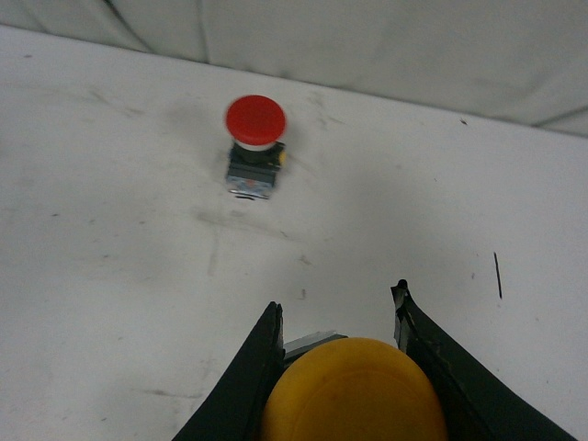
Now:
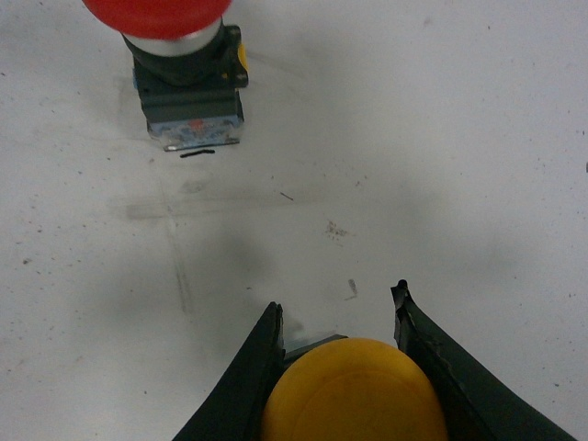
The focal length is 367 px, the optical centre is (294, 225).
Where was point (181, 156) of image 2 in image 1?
[236, 196]
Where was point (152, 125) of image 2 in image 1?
[228, 176]
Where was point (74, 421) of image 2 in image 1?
[134, 308]
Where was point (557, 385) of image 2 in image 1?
hidden
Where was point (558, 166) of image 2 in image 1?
[452, 269]
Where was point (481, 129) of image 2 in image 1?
[410, 233]
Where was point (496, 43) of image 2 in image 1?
[436, 190]
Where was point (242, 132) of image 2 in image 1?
[271, 194]
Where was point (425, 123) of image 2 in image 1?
[377, 220]
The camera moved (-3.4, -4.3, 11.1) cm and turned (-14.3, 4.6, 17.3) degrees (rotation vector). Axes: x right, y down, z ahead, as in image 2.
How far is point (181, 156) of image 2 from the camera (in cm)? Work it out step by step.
In image 1: (236, 196)
Lens distortion: small
Corrected for the turn = (236, 196) rotated by (14.3, -4.6, -17.3) degrees = (181, 125)
Shift in y = 125 - 156 = -31 px
Pixels from centre = 125 - 225 = -100 px
Depth = (focal length * move down - pixels from centre * move ahead) / shift = (367 * (-4.3) - (-100) * 11.1) / (-31) = (-1578.1 - (-1110)) / (-31) = -468.1 / (-31) = 15.1 cm
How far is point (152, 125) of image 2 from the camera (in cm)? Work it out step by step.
In image 1: (228, 176)
Lens distortion: small
Corrected for the turn = (228, 176) rotated by (14.3, -4.6, -17.3) degrees = (165, 106)
Shift in y = 106 - 125 = -19 px
Pixels from centre = 106 - 225 = -119 px
Depth = (focal length * move down - pixels from centre * move ahead) / shift = (367 * (-4.3) - (-119) * 11.1) / (-19) = (-1578.1 - (-1320.9)) / (-19) = -257.2 / (-19) = 13.5 cm
